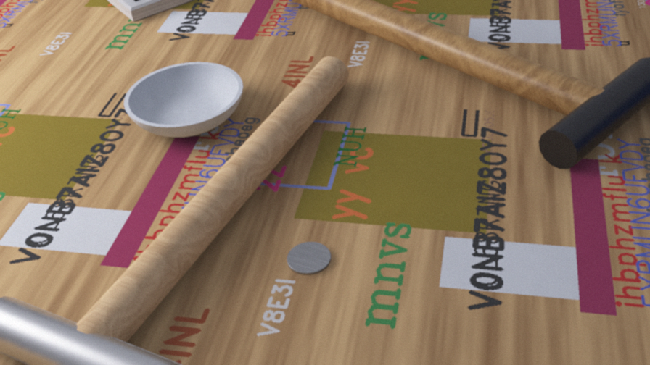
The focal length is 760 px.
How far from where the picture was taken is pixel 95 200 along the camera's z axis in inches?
18.78

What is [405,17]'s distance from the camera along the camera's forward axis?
58.0cm

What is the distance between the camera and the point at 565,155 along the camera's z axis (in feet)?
1.498

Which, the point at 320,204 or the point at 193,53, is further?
the point at 193,53

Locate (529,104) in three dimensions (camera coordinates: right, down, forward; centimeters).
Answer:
(14.1, -5.4, 52.2)

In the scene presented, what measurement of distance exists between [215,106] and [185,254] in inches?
6.55

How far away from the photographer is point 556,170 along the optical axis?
465 millimetres

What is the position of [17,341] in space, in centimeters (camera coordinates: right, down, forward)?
(-14.8, 7.7, 36.4)

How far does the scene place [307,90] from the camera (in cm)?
51.1

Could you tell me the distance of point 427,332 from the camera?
14.81 inches

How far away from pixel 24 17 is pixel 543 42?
45.8 centimetres

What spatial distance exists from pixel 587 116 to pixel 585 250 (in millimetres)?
94

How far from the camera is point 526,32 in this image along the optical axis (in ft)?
1.962

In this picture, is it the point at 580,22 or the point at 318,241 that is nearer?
the point at 318,241

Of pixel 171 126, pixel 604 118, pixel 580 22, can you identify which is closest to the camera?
pixel 604 118

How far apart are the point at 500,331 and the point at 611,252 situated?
0.277 feet

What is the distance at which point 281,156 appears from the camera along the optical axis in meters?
0.480
